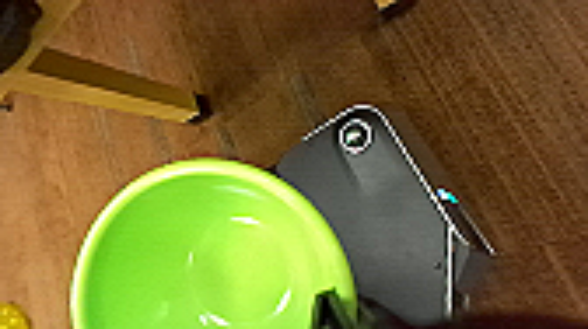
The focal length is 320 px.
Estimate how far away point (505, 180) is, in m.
0.670
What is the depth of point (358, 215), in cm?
50.7
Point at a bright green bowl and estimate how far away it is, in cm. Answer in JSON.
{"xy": [211, 253], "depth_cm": 16.7}
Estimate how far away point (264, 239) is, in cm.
16.6
